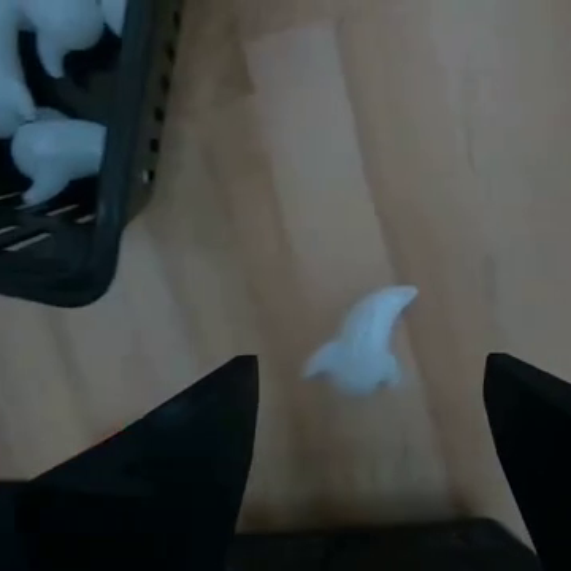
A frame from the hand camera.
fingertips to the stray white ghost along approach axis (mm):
29
